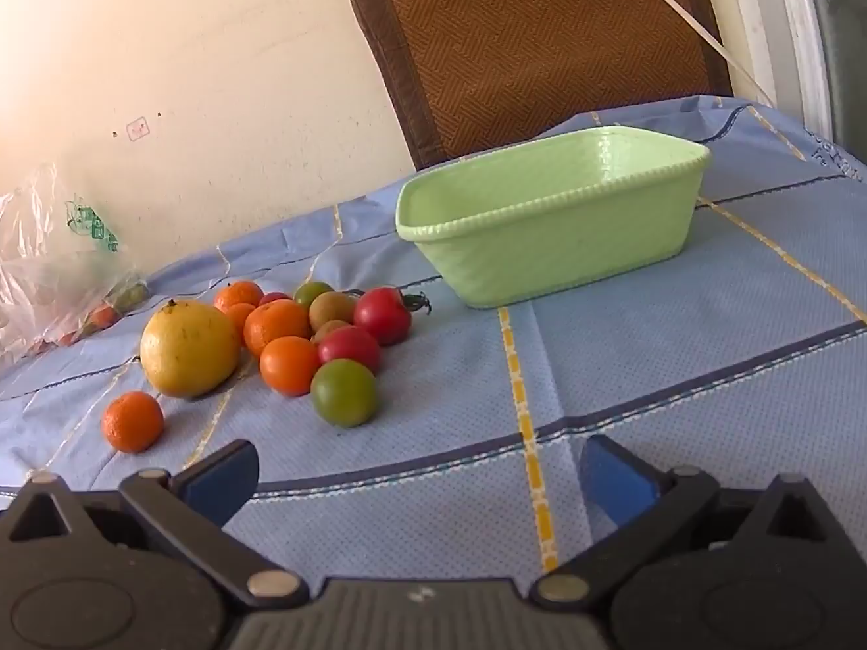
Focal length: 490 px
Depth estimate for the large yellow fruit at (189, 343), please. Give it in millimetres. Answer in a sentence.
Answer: The camera sees the large yellow fruit at (189, 343) at a depth of 258mm.
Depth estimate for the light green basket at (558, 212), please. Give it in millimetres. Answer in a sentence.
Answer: The camera sees the light green basket at (558, 212) at a depth of 212mm.
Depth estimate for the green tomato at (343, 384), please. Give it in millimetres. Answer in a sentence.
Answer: The camera sees the green tomato at (343, 384) at a depth of 200mm.
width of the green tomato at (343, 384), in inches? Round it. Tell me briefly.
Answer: Measured across, the green tomato at (343, 384) comes to 1in.
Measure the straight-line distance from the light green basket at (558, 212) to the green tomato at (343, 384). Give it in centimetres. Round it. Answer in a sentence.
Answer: A string stretched from the light green basket at (558, 212) to the green tomato at (343, 384) would measure 12cm.
